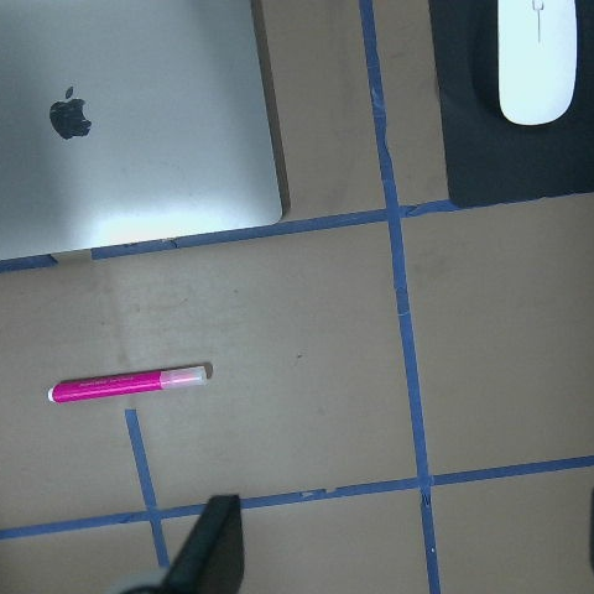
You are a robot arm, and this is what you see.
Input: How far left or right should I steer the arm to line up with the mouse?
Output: Right: 10.7 centimetres.
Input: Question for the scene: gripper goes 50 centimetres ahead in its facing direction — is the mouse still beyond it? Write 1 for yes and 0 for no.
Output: 0
